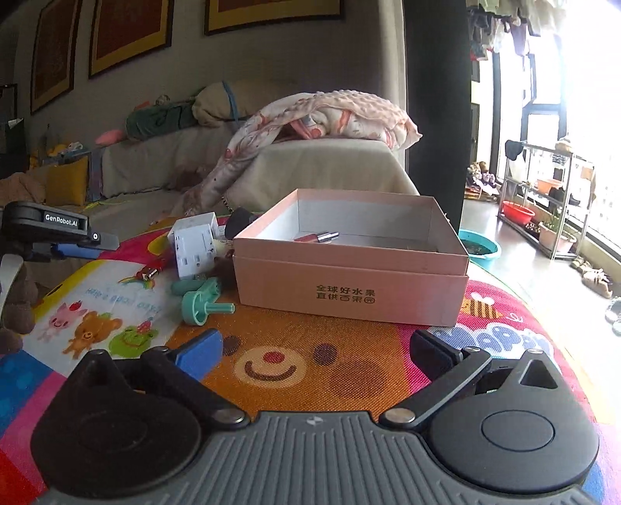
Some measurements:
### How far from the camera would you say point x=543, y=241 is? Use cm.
It's about 164.3 centimeters away.

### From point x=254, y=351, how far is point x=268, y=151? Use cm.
approx 40.0 centimeters

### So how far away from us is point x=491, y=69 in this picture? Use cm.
250.3 centimeters or so.

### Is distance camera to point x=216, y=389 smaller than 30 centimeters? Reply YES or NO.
YES

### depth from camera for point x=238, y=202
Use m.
It's about 0.527 meters away.

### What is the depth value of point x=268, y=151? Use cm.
Maybe 50.5 centimeters.

